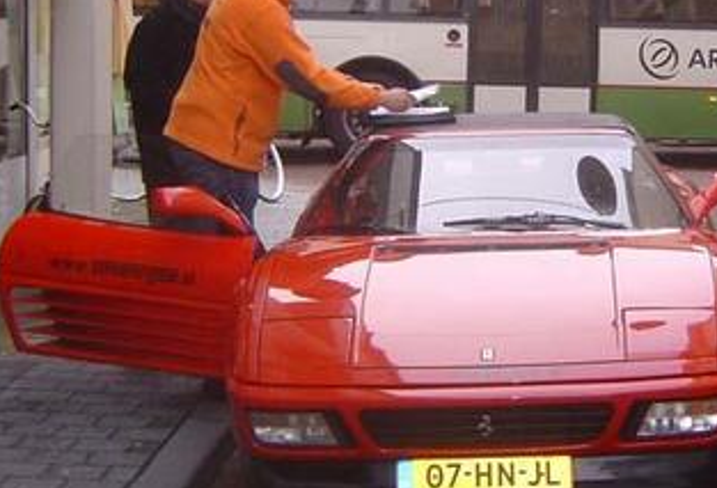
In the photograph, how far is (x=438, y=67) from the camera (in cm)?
1915

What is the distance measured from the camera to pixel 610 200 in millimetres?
6941

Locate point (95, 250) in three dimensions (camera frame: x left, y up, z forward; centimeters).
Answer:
(103, -3, 730)

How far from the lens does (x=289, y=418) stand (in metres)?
5.82

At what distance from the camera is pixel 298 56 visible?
744cm

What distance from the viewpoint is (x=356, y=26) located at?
19.2m

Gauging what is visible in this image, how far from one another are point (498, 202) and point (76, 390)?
2141mm

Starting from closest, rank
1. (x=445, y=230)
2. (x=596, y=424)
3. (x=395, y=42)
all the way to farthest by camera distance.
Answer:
(x=596, y=424) → (x=445, y=230) → (x=395, y=42)

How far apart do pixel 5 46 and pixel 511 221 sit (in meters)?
5.40

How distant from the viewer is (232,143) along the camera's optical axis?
25.3 ft

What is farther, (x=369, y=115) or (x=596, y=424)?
(x=369, y=115)

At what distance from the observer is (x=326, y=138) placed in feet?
68.0

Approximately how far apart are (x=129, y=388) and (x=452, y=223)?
1.92m

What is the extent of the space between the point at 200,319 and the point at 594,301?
191cm

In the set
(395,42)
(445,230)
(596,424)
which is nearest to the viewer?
(596,424)

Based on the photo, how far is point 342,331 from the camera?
594 cm

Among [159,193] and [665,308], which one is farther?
[159,193]

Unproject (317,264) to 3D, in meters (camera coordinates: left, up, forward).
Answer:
(0.14, -0.07, 6.47)

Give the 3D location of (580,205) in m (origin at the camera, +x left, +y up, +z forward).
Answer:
(-0.83, 0.15, 6.89)

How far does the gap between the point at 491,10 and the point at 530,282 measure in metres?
13.4

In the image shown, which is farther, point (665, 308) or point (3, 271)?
point (3, 271)

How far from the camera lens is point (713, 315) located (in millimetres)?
5941

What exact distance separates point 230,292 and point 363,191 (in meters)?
0.64
